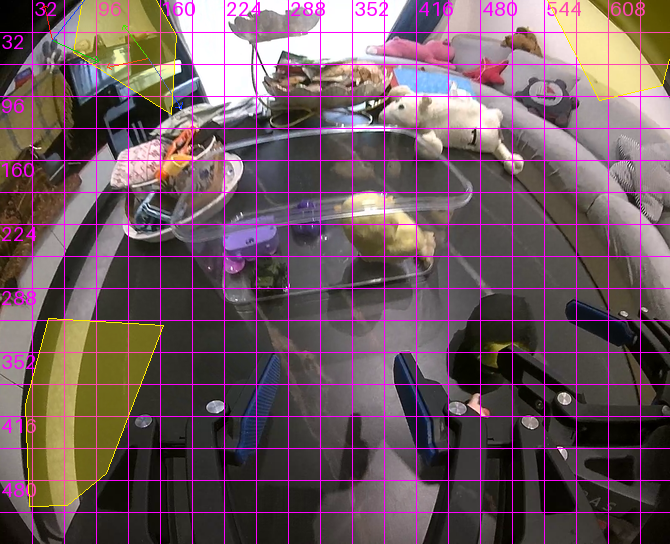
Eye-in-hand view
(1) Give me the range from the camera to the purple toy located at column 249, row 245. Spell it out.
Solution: Seventeen centimetres.
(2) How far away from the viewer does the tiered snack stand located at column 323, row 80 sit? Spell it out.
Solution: Thirty-five centimetres.
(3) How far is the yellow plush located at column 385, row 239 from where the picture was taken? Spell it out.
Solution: Nineteen centimetres.
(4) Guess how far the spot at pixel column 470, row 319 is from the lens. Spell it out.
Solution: Eighteen centimetres.
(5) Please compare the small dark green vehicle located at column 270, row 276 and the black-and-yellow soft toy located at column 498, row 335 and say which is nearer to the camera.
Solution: The black-and-yellow soft toy.
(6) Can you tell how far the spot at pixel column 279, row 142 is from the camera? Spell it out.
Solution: Twenty-four centimetres.
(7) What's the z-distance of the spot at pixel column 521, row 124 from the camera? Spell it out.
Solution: Sixty-seven centimetres.
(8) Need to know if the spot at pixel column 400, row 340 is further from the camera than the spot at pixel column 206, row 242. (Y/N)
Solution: Y.
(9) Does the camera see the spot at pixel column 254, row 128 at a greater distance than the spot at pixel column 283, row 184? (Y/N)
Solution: Y.
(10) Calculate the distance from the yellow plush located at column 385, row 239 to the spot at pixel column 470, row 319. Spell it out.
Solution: Nine centimetres.
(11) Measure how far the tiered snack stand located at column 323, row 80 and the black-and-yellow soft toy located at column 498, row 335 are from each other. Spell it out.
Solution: Forty-eight centimetres.
